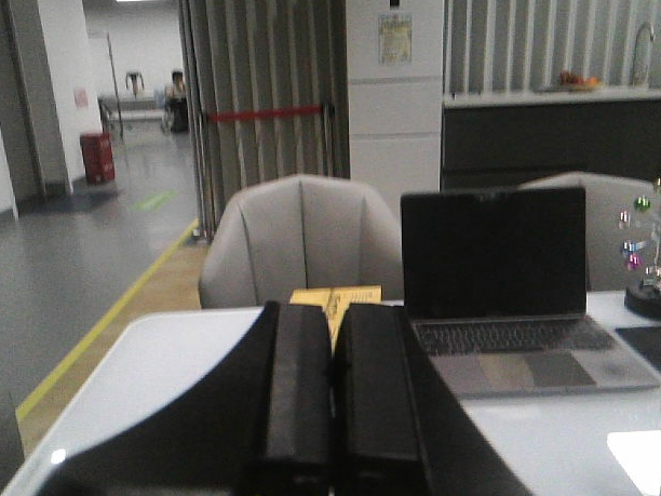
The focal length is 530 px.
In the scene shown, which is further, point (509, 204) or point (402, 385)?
point (509, 204)

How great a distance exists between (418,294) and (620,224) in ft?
1.163

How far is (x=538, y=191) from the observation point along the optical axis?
2.791 feet

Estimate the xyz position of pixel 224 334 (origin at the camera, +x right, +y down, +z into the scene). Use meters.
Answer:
(-0.176, 0.142, 0.886)

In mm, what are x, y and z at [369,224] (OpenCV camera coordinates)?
(91, -55, 1213)

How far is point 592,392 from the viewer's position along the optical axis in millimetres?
683

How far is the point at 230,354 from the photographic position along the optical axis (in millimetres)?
96

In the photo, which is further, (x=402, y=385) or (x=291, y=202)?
(x=291, y=202)

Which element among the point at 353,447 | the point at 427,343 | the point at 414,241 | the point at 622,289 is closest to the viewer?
the point at 353,447

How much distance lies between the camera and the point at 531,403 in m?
0.673

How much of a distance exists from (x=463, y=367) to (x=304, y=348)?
2.234ft

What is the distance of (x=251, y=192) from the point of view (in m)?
1.239

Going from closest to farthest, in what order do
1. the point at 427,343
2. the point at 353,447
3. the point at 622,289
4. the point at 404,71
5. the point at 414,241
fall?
1. the point at 353,447
2. the point at 427,343
3. the point at 414,241
4. the point at 622,289
5. the point at 404,71

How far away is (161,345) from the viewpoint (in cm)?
86.4

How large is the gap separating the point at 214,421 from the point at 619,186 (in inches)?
49.03

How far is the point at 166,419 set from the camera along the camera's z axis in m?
0.074

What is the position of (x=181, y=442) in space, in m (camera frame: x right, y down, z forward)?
(-0.019, 0.025, 0.070)

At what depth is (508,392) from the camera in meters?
0.684

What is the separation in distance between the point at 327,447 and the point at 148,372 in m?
0.771

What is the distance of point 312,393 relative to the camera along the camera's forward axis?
0.088 metres

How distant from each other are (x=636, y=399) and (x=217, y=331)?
2.022 ft

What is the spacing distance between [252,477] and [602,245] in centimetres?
122.5

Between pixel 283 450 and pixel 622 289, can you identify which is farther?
pixel 622 289
